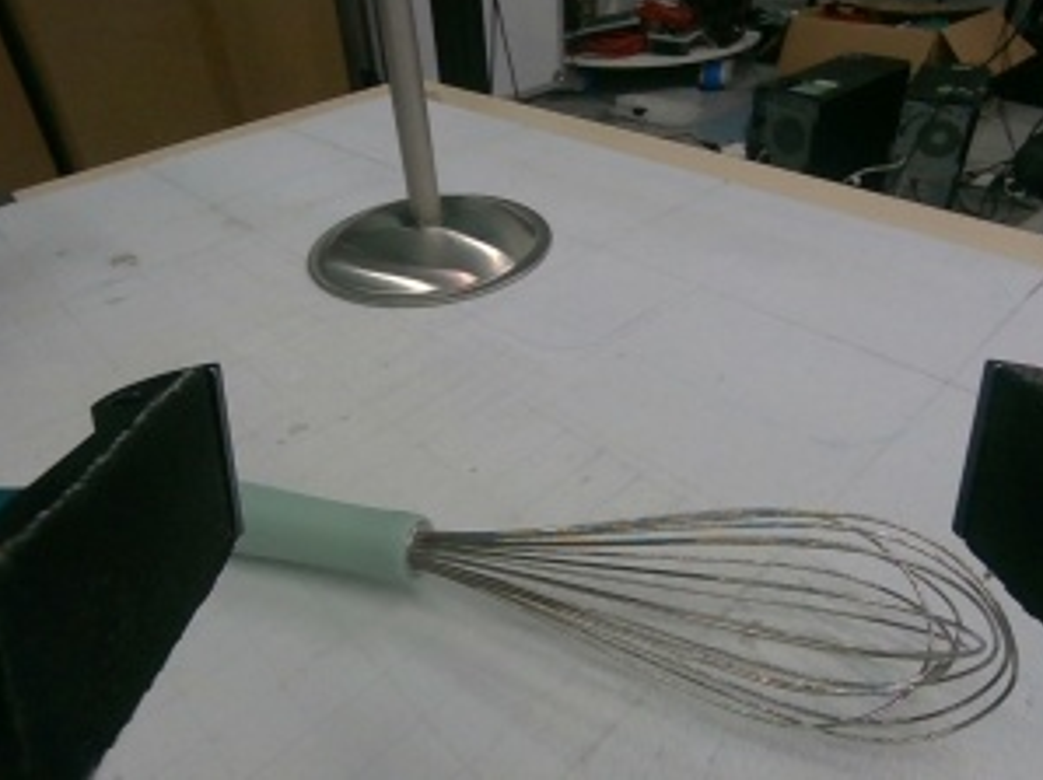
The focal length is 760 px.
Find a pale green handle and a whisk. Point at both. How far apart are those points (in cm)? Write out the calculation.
Pale green handle: at (320, 533), depth ~ 24.7 cm
Whisk: at (806, 613), depth ~ 23.1 cm
Offset in the image plane ~ 15.4 cm
Depth offset = 24.7 - 23.1 = 1.6 cm
Straight-line distance = sqrt(offset in the image plane**2 + depth offset**2) = sqrt(15.4**2 + 1.6**2) = 15.5 cm
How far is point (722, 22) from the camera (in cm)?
307.6
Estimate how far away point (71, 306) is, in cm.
44.8
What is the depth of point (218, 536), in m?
0.088
